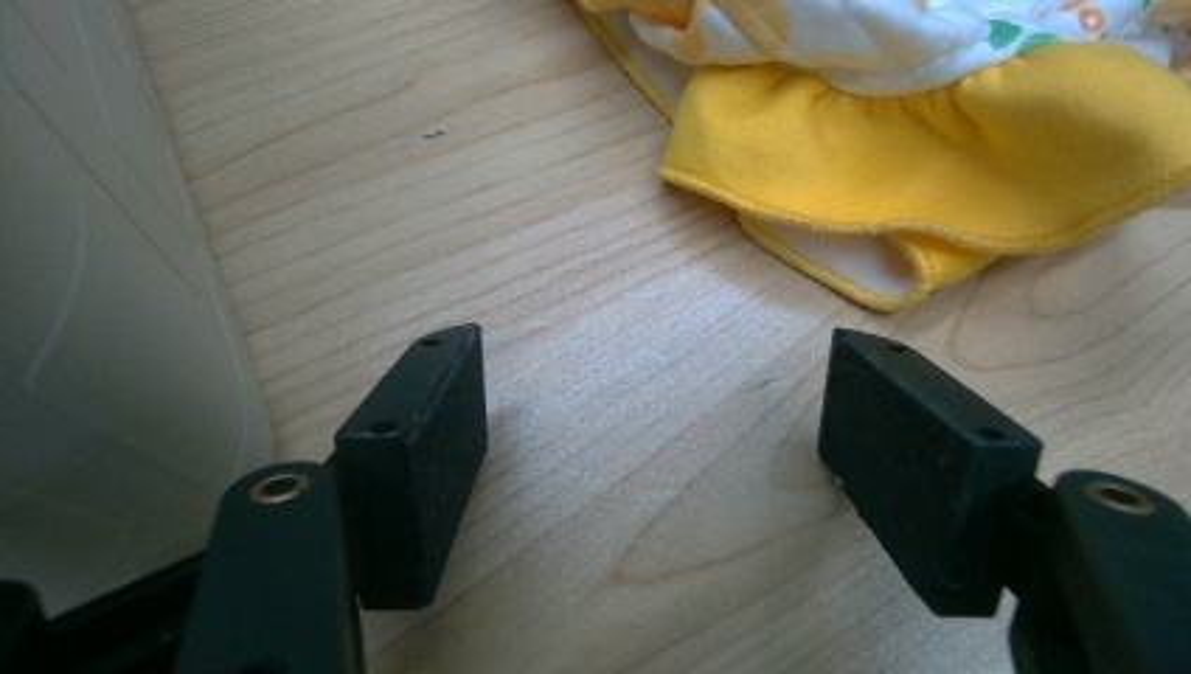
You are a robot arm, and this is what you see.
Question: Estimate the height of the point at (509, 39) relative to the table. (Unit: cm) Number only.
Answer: 0.0

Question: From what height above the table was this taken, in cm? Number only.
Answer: 10.4

